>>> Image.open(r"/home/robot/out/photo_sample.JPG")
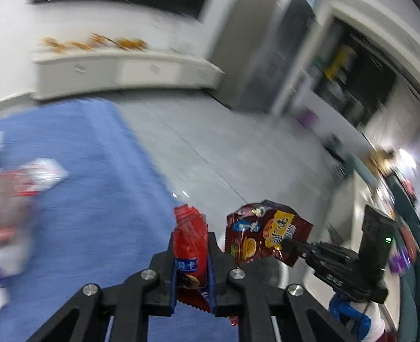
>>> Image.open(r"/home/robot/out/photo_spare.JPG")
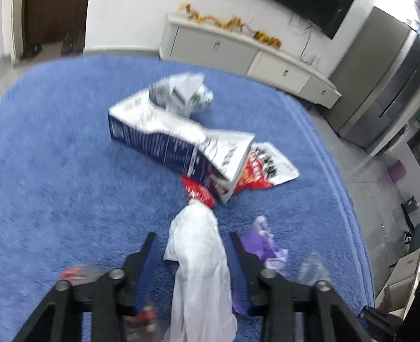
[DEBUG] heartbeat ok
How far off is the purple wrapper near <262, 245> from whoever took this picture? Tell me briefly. The camera is 13.0 cm from the purple wrapper near <262, 245>.
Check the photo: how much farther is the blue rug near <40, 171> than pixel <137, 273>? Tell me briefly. 5.5 cm, approximately.
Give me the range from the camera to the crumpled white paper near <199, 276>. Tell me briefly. Depth: 10.5 cm.
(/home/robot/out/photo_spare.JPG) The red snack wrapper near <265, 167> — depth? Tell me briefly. That's 21.3 cm.
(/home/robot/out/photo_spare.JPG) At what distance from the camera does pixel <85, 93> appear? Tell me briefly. About 20.3 cm from the camera.
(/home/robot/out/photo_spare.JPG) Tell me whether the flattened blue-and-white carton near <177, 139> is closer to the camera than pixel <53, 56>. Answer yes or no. Yes.
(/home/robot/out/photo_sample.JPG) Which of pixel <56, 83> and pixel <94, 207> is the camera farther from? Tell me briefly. Pixel <56, 83> is the more distant one.
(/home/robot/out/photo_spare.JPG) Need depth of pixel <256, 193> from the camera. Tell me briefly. Roughly 19.7 cm.
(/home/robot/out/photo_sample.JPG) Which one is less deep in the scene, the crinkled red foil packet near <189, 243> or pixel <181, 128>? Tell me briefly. The crinkled red foil packet near <189, 243>, it seems.
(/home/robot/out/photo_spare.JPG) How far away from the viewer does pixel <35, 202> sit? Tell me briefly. Depth: 11.1 cm.
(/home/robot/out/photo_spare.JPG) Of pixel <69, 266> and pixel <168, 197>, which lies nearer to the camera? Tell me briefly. That would be pixel <69, 266>.
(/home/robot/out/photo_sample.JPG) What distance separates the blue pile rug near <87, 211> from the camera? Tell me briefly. I'd say 20.6 cm.
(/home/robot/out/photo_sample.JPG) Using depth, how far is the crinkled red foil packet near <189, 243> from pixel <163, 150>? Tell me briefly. About 107.8 cm, straight-line.
